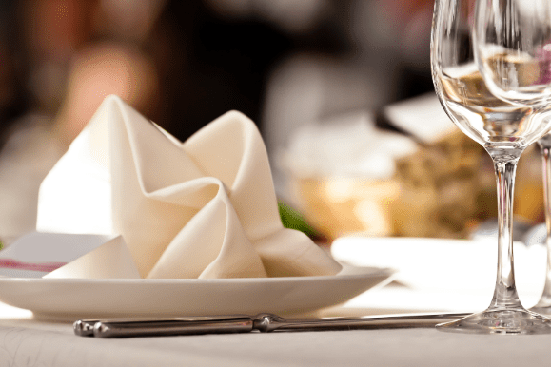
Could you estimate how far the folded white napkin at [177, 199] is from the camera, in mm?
The camera is separated from the folded white napkin at [177, 199] by 770 mm.
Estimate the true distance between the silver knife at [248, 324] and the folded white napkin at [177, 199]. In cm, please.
The distance from the silver knife at [248, 324] to the folded white napkin at [177, 199] is 12.5 cm.
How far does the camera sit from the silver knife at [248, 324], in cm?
The estimated depth of the silver knife at [248, 324] from the camera is 66.6 cm.
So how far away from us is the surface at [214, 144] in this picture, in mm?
Seen from the camera, the surface at [214, 144] lies at a depth of 839 mm.
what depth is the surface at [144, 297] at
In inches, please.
In camera coordinates, the surface at [144, 297] has a depth of 27.5 in.
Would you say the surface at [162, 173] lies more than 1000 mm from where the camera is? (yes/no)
No.
